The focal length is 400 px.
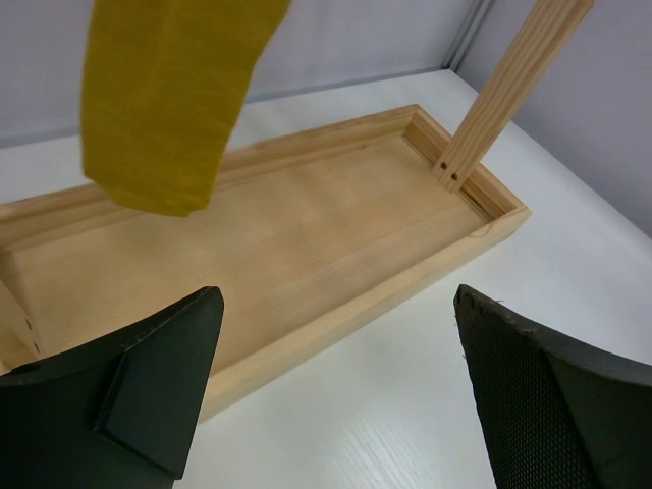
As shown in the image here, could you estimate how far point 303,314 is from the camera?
0.398 meters

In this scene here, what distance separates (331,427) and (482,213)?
36.1 centimetres

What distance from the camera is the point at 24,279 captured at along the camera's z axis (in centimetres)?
34.8

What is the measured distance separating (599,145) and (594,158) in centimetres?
2.4

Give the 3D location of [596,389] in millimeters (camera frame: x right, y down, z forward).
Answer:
(45, 24, 67)

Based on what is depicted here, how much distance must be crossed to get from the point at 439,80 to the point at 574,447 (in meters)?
0.820

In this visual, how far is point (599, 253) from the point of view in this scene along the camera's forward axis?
584mm

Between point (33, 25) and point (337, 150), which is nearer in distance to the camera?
point (33, 25)

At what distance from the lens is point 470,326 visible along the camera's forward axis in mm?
132

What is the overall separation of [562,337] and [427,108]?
2.222ft

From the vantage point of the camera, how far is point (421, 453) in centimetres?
35.0

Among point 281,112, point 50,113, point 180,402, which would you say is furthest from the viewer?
point 281,112

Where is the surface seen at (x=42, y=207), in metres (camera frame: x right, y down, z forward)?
(-0.254, -0.033, 0.346)

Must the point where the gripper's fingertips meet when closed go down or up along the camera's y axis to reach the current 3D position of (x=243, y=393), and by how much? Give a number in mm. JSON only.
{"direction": "down", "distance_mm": 104}

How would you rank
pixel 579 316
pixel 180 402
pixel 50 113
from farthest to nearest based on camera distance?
pixel 579 316 → pixel 50 113 → pixel 180 402

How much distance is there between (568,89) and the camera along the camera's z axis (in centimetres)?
69.7

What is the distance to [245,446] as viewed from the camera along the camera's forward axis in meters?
0.319

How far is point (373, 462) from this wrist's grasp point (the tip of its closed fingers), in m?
0.252

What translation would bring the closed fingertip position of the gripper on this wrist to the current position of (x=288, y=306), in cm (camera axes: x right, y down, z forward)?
(-4.4, 4.2, 25.1)

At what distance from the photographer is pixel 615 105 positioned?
65.3 centimetres

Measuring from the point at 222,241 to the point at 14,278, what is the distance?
18.3cm

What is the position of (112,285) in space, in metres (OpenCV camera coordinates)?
(-0.202, 0.038, 0.365)

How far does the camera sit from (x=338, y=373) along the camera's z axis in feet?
1.231

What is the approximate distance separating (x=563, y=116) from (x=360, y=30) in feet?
1.320

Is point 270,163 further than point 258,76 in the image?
No

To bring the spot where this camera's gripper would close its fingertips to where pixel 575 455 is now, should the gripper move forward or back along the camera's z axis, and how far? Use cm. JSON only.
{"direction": "back", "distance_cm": 7.6}

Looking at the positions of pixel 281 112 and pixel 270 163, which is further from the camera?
pixel 281 112
